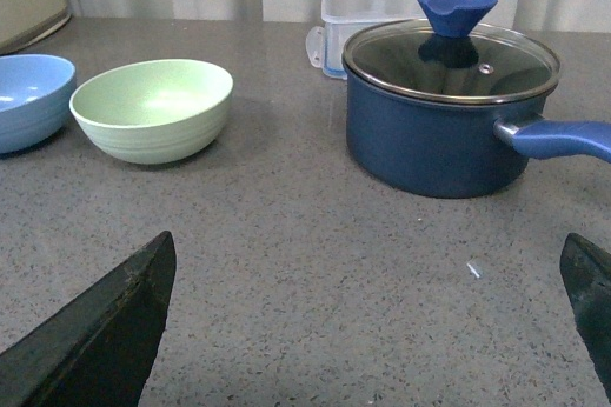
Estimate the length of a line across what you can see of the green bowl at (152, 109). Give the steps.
True size ≈ 11.9 cm
Edge pixels: (75, 119), (229, 106)
Size in pixels = √((229 - 75)² + (119 - 106)²) = 155 px
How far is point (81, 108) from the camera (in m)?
0.392
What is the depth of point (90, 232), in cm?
33.2
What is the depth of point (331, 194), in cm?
36.8
